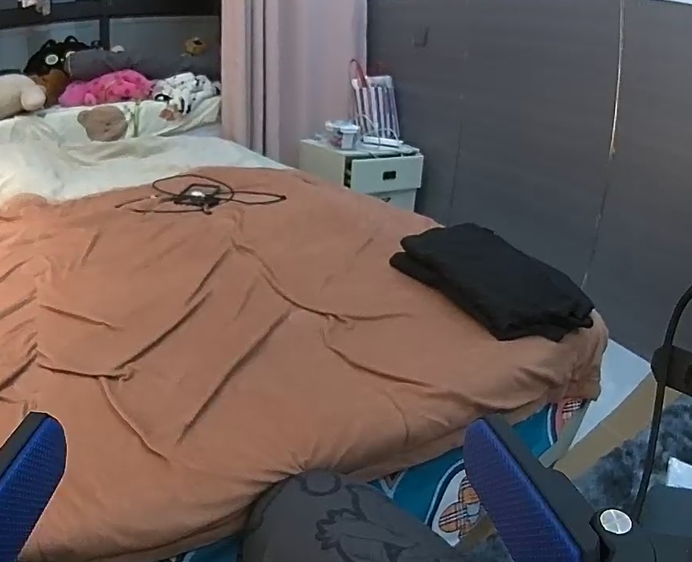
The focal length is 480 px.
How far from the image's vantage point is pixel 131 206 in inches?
38.64

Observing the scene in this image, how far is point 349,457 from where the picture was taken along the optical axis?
44.5 cm

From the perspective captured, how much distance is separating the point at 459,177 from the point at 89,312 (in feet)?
5.189

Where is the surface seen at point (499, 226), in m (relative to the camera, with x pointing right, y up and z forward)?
(0.592, 0.203, 1.787)

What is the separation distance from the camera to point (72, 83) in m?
1.713

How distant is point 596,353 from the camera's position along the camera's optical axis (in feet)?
2.302

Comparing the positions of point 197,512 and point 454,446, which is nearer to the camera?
point 197,512

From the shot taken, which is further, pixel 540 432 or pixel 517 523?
pixel 540 432

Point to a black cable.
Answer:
(672,330)

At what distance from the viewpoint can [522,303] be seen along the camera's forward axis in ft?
2.206

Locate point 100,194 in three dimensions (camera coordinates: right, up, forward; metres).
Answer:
(-0.590, 0.213, 1.053)

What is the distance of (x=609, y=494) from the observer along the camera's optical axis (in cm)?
81.7

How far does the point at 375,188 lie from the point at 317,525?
5.491 feet

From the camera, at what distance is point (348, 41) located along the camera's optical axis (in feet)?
6.465

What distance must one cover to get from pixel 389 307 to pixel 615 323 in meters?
1.137

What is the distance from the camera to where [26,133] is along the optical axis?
1.420 metres

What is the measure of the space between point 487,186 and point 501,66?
0.460 metres

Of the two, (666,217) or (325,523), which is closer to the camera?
(325,523)
